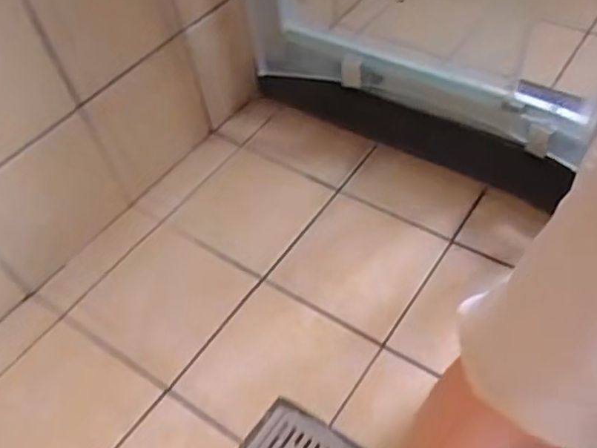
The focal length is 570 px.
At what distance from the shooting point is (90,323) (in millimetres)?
588

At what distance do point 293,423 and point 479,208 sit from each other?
1.010ft

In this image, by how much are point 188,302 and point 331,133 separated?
277 millimetres

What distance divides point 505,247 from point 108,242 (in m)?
0.440

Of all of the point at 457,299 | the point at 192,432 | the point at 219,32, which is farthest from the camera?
the point at 219,32

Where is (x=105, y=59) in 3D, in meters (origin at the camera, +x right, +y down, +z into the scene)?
(-0.189, -0.161, 0.580)

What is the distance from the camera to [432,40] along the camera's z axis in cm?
84.0

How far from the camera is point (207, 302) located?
0.595 metres

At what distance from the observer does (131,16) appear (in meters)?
0.583

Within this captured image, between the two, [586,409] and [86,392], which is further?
[86,392]

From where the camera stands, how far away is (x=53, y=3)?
51.5cm

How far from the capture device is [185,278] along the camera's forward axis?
0.609 metres

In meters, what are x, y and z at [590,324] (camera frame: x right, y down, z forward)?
(0.114, 0.039, 0.214)

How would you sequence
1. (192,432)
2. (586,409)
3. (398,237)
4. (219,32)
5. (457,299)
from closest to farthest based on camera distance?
(586,409) < (192,432) < (457,299) < (398,237) < (219,32)

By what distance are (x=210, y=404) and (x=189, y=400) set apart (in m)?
0.021

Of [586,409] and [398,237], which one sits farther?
[398,237]

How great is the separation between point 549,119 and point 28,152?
504 mm

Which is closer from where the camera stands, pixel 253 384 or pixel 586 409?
pixel 586 409

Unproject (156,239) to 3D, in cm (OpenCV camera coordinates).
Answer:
(-15.6, 1.9, 64.1)

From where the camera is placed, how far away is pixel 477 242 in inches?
23.73

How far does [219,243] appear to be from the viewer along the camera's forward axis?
639 millimetres

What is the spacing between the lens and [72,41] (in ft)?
1.786

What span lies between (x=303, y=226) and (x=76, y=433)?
11.93 inches
